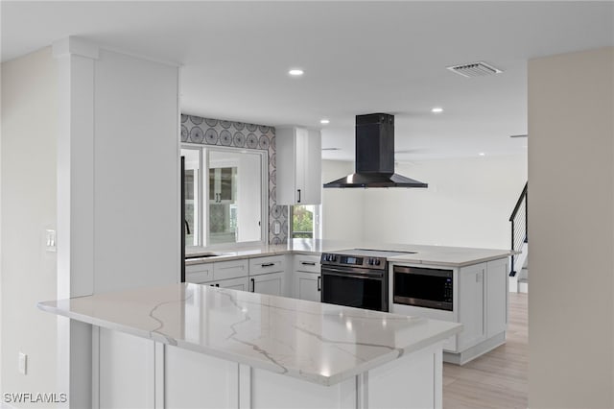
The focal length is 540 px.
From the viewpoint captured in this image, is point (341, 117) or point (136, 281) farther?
point (341, 117)

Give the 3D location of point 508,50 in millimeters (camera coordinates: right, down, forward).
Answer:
(1182, -902, 3188)

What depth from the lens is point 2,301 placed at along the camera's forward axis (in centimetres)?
363

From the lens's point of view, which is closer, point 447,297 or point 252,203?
point 447,297

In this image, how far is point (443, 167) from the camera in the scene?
36.1 ft

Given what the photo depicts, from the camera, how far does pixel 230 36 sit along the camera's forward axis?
2.96m

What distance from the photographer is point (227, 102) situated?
490 centimetres

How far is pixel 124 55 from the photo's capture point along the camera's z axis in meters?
3.27

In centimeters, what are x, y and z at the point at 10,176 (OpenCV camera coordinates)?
(-194, -18, 355)

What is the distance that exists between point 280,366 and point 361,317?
2.27ft

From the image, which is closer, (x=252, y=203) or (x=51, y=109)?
(x=51, y=109)

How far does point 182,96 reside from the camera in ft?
15.2

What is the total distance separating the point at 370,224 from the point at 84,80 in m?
9.35

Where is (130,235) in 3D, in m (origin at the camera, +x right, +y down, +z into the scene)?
(-1.07, 0.19, 3.30)

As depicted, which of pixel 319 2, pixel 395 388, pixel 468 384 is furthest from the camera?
pixel 468 384

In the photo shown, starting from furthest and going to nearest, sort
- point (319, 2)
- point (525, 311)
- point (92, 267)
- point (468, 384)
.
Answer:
1. point (525, 311)
2. point (468, 384)
3. point (92, 267)
4. point (319, 2)

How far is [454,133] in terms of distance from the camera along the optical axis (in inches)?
276

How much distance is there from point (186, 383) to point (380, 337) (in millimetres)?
820

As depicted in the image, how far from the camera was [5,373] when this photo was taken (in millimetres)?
3594

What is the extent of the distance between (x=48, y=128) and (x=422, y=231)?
9053 millimetres

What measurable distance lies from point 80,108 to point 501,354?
4.18 metres

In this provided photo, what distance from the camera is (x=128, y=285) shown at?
329cm

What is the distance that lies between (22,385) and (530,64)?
3.77m
